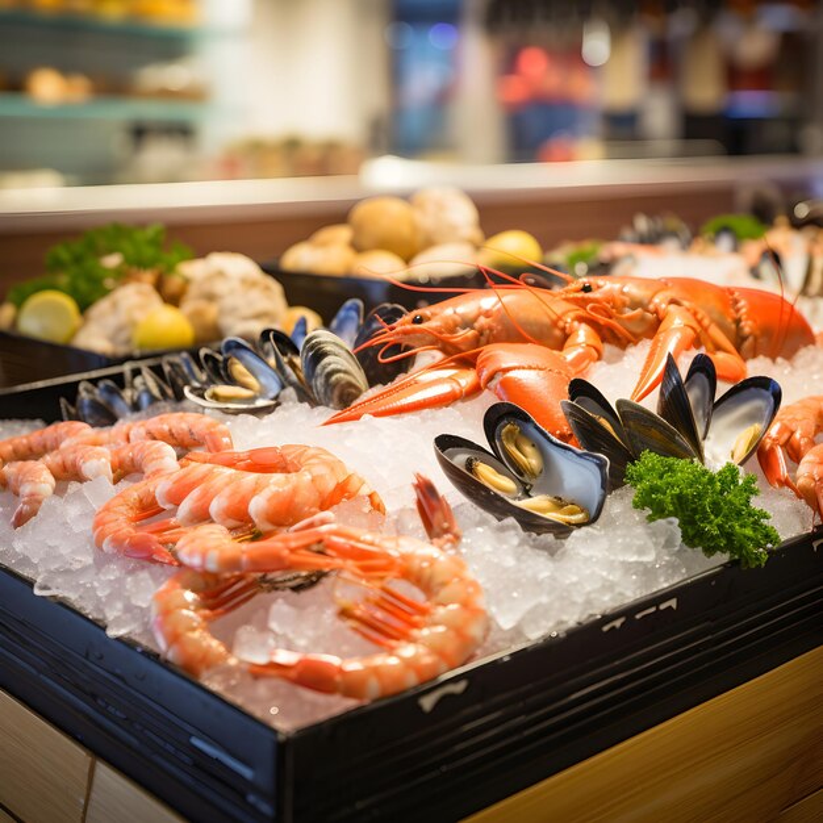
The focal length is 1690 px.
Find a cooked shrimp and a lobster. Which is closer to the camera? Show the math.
Cooked shrimp: pixel (371, 614), depth ≈ 60.9 cm
Lobster: pixel (575, 339), depth ≈ 83.3 cm
Compare the depths: 60.9 < 83.3
Closer: cooked shrimp
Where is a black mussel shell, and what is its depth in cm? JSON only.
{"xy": [525, 484], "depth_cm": 70.1}
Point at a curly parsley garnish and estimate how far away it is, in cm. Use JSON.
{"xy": [101, 262], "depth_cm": 109.3}
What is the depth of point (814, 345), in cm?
92.2
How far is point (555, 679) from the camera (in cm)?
62.8
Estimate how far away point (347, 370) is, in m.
0.80
